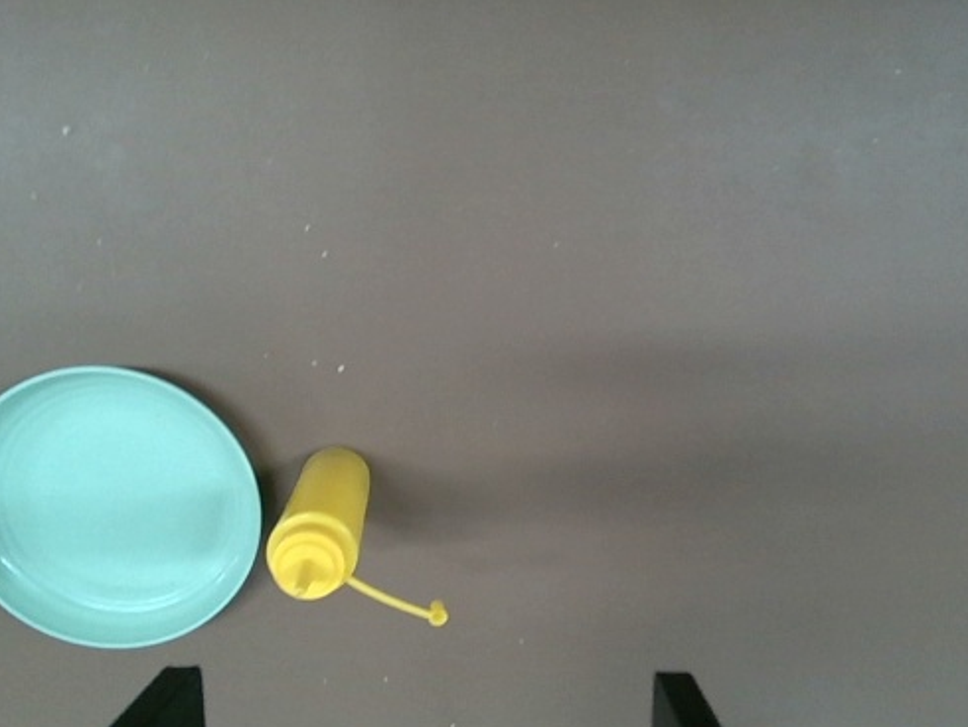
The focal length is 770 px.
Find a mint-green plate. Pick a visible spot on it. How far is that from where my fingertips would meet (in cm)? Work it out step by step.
Where the fingertips would meet: pixel (436, 688), depth ≈ 16.4 cm
Mint-green plate: pixel (107, 510), depth ≈ 52.7 cm
Ahead = object depth - fingertip depth = 52.7 - 16.4 = 36.3 cm
Right of the fingertips ≈ -25.2 cm
Down from the fingertips ≈ 1.0 cm
Distance = √(ahead² + right² + down²) = √(36.3² + (-25.2)² + 1.0²) = 44.2 cm
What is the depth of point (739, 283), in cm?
53.6
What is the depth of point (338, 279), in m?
0.511
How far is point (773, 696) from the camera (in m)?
0.615
